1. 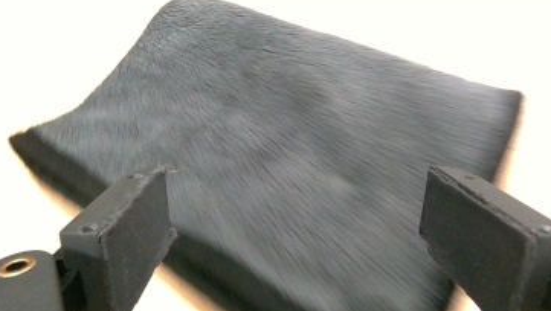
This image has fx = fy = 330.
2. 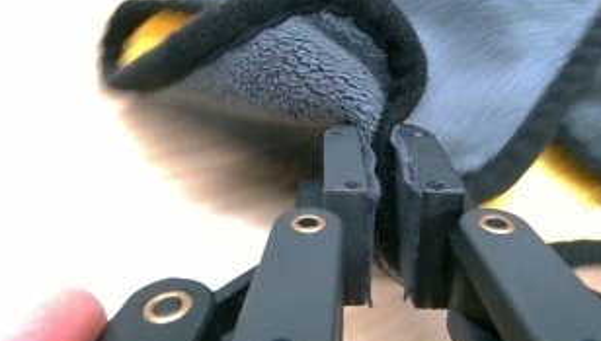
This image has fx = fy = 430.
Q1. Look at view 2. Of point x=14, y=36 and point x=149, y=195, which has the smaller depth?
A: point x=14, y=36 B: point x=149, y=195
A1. B

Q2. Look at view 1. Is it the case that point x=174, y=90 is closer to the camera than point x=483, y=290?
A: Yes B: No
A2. B

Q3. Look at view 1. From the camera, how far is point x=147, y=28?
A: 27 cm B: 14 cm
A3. A

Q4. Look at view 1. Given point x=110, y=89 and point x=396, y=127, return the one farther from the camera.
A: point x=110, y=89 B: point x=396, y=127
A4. A

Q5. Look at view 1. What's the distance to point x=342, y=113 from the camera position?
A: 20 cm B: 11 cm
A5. A

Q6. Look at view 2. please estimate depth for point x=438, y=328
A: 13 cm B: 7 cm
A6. A

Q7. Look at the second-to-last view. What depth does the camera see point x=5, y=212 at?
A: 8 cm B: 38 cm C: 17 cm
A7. C

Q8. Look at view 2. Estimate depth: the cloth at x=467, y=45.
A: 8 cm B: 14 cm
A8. B

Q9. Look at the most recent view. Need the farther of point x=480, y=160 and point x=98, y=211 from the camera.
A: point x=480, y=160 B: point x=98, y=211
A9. B

